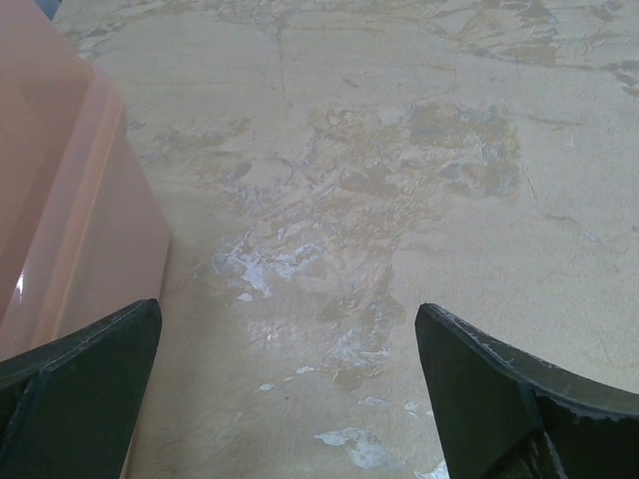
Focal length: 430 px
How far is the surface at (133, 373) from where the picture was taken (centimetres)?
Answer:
12.4 cm.
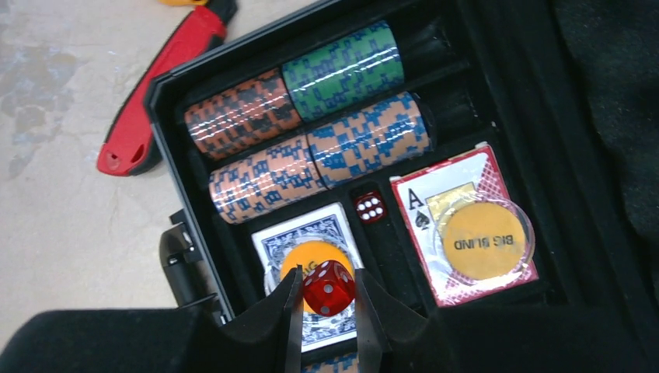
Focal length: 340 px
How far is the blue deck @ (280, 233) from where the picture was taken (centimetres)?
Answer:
23.0 cm.
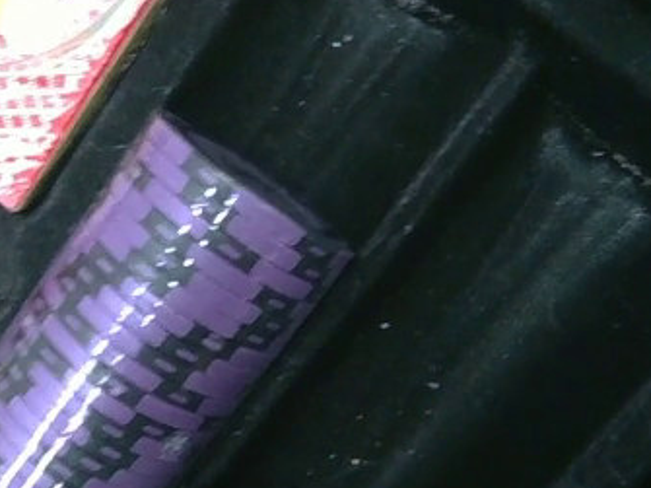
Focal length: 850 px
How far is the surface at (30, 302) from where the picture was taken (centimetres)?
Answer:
13.4 cm.
